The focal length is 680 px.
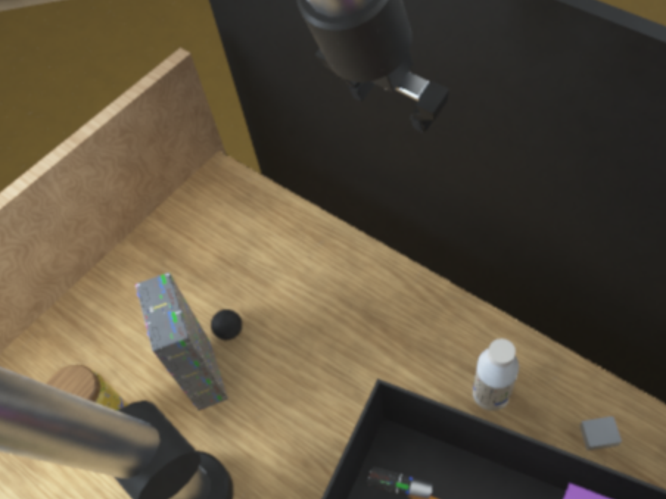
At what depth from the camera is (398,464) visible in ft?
2.700

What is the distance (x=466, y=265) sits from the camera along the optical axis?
1.068m

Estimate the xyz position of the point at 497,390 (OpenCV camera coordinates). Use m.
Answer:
(0.196, 0.169, 0.793)

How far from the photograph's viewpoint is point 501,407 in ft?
2.769

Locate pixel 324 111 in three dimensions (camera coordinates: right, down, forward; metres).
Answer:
(-0.010, -0.202, 1.011)

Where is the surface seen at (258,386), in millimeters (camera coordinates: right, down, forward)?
(-97, 182, 905)

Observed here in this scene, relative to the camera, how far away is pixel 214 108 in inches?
95.10

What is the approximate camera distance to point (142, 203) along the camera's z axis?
1.060 metres

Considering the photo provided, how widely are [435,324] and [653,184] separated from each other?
1.146 feet

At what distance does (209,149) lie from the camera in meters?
1.126

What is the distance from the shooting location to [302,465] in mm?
839

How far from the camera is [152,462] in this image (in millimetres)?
647

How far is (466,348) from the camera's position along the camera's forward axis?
902mm
